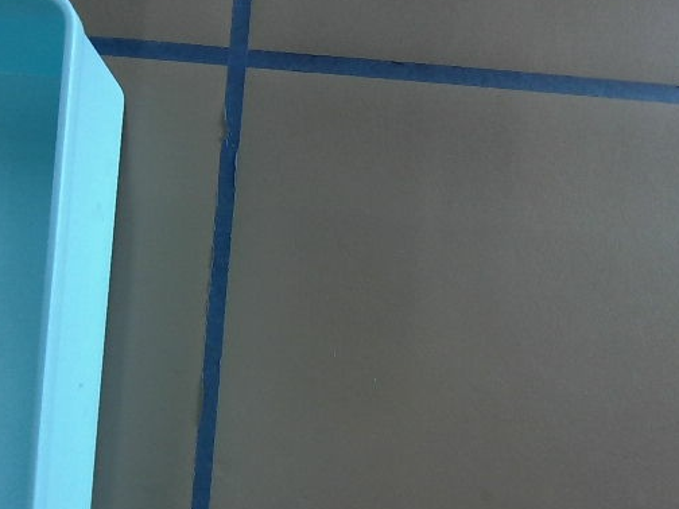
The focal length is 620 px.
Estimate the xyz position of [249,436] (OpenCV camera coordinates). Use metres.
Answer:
(-0.051, 0.104, 0.351)

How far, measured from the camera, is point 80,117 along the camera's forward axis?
0.260 metres

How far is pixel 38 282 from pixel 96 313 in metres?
0.049

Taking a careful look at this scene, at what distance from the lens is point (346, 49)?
0.354 metres

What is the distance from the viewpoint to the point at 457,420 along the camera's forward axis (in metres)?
0.359

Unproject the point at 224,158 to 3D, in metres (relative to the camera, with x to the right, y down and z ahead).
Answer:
(-0.065, -0.054, 0.350)

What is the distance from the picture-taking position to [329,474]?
35.4 centimetres

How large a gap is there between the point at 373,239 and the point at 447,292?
0.172ft

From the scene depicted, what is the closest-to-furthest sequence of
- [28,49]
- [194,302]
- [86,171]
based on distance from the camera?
[86,171]
[28,49]
[194,302]

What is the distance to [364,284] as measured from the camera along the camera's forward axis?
13.98 inches

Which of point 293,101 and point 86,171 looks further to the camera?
point 293,101

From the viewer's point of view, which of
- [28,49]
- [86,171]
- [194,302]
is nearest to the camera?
[86,171]

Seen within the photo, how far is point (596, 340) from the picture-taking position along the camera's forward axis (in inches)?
14.35

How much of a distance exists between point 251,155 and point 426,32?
0.122 m

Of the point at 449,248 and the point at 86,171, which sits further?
the point at 449,248

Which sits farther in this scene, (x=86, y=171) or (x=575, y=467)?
(x=575, y=467)

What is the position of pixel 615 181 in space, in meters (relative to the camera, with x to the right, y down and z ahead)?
(0.157, -0.042, 0.365)

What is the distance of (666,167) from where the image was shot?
0.367m

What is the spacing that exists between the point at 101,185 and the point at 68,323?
7.7 centimetres

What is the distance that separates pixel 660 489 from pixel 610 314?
0.106 meters

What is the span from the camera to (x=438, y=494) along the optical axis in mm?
358

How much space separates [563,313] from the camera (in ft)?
1.192

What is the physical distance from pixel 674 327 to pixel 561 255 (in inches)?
3.08
